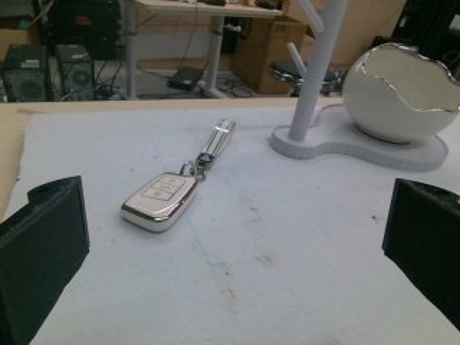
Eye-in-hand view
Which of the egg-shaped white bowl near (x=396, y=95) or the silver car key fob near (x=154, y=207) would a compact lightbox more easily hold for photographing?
the silver car key fob
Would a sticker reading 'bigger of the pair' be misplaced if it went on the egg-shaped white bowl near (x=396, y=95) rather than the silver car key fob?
no
